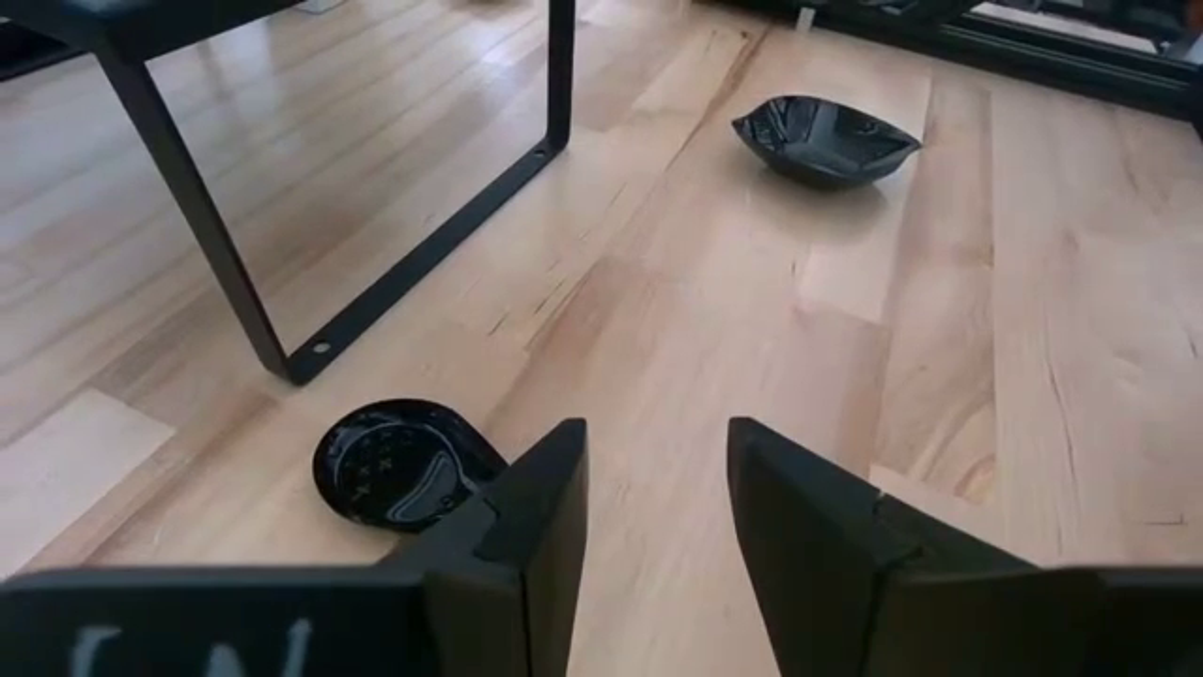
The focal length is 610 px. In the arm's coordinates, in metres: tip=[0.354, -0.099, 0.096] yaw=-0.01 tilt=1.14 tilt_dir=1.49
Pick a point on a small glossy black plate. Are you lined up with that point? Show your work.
Small glossy black plate: at (824, 143)
Going straight down, the gripper lands at: (589, 649)
Error right in the picture: about 0.129 m
Error up in the picture: about 0.275 m
Picture right, in the arm's axes = (cos(yaw), sin(yaw)) = (cos(-0.01), sin(-0.01)) = (1.000, -0.010)
Picture up, in the arm's axes = (-sin(yaw), cos(yaw)) = (0.010, 1.000)
Move = error right * picture right + error up * picture up = 0.129 * (1.000, -0.010) + 0.275 * (0.010, 1.000) = (0.132, 0.274) m
Goal = tip + move = (0.354, -0.099) + (0.132, 0.274) = (0.486, 0.175) m
Distance to move = sqrt(0.132^2 + 0.274^2) = 0.304 m
Lined up (within 0.02 m)? 0.304 >= 0.02, so no
